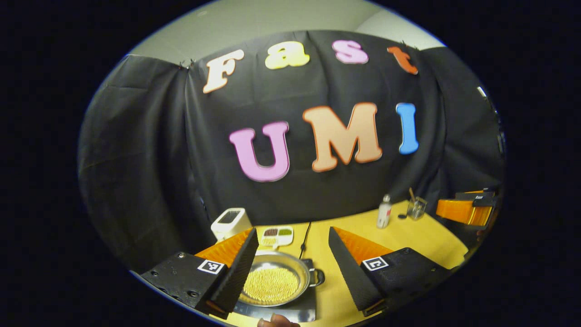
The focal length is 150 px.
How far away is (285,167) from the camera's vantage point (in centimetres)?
65.2

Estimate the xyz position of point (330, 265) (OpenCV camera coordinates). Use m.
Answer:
(0.145, 0.407, 0.392)

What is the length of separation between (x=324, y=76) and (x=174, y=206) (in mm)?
1054

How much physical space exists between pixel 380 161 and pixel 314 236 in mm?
500

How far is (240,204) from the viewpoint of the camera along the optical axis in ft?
2.44

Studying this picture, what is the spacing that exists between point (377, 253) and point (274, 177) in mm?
619

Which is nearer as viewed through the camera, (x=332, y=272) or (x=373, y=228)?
(x=332, y=272)

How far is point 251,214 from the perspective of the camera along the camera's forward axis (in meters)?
0.75

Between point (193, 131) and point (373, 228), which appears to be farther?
point (193, 131)

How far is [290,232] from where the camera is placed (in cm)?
63.2

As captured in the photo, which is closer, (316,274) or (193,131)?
(316,274)

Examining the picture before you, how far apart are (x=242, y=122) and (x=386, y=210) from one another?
2.547ft

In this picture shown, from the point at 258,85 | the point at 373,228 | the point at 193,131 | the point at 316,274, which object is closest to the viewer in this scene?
the point at 316,274

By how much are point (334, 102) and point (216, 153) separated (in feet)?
2.12

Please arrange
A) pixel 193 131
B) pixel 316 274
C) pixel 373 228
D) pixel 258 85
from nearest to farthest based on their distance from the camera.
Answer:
1. pixel 316 274
2. pixel 373 228
3. pixel 258 85
4. pixel 193 131

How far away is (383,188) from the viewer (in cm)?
62.2

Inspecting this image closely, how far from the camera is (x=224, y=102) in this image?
0.64 meters

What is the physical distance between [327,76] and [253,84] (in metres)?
0.37

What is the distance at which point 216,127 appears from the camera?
0.66 m

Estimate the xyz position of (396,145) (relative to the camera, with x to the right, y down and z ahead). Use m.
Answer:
(0.503, -0.113, 0.551)

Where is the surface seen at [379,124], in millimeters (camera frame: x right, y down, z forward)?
(403, -212, 541)

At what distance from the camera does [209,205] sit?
0.73m

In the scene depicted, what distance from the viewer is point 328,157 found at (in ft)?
1.99
